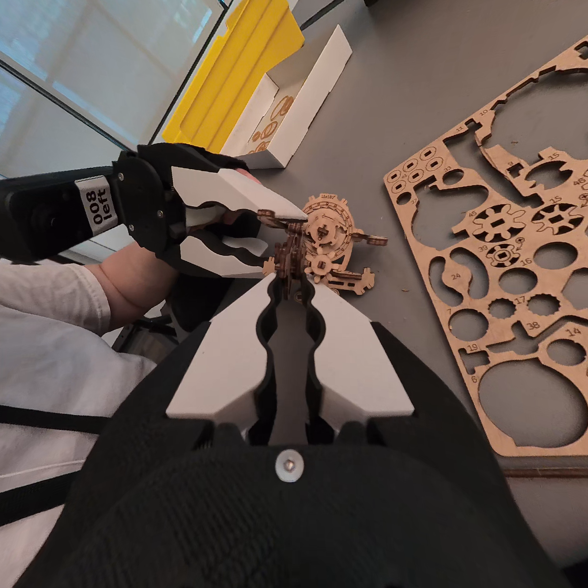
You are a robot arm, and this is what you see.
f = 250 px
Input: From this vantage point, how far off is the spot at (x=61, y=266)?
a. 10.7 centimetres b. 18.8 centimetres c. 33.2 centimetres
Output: c.
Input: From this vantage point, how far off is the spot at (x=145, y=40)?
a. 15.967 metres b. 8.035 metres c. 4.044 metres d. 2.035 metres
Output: d.
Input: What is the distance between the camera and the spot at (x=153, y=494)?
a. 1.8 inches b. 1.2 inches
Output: a.
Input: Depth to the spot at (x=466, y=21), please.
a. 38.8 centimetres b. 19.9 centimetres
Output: b.
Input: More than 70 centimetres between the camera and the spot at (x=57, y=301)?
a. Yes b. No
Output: b.
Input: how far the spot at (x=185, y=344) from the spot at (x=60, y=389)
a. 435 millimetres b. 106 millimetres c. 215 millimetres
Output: c.
